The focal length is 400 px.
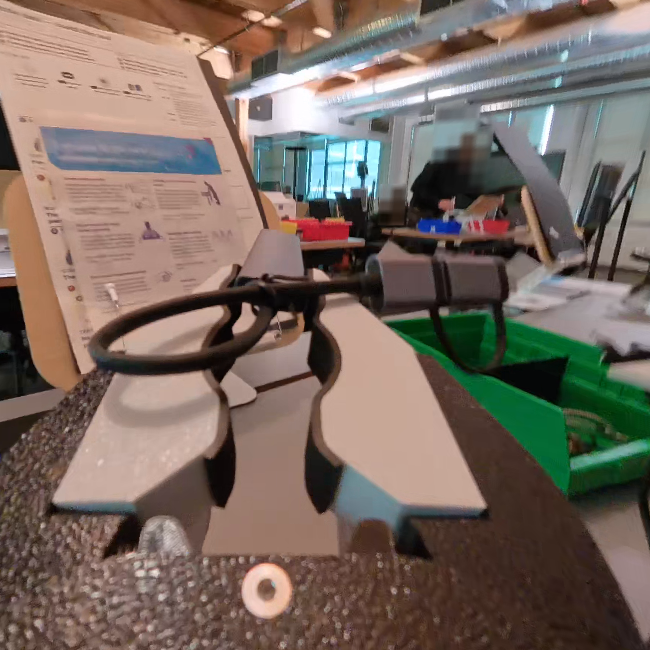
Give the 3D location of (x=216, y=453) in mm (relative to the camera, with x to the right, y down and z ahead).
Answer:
(-20, 23, 70)

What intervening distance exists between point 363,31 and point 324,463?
17.021 feet

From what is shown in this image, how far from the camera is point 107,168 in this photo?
41.8cm

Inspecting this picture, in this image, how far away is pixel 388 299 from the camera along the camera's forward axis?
0.128 metres

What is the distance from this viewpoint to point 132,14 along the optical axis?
4.427 meters

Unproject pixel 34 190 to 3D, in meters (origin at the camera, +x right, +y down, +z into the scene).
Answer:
(-0.293, -0.136, 0.362)

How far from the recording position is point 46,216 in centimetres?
36.4

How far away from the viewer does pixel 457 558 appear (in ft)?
0.200

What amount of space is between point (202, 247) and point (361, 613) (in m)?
0.477

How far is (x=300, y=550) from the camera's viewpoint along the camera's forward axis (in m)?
0.326

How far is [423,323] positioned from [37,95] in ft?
1.896

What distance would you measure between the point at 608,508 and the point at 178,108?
0.659 metres

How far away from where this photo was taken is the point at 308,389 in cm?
60.4

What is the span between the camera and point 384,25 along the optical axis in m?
4.032

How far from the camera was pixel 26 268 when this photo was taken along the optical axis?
344 mm

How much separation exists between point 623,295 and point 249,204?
3.955 feet

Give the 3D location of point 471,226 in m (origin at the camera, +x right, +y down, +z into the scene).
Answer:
(1.279, -0.905, 3.837)
